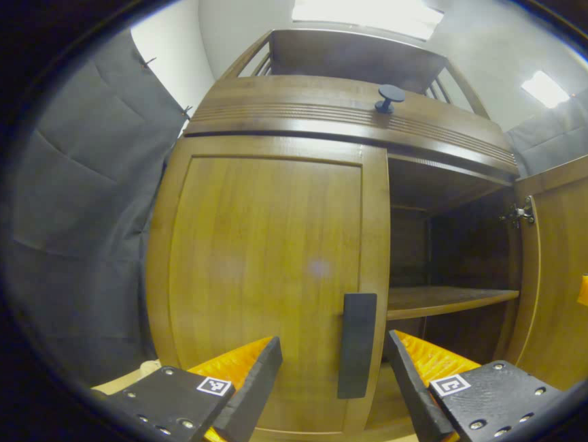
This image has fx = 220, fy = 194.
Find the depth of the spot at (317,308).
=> about 22.0 cm
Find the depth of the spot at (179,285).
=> about 23.0 cm
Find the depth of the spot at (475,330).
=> about 31.7 cm
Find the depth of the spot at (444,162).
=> about 26.7 cm
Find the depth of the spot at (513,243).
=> about 25.4 cm
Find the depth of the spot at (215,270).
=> about 23.3 cm
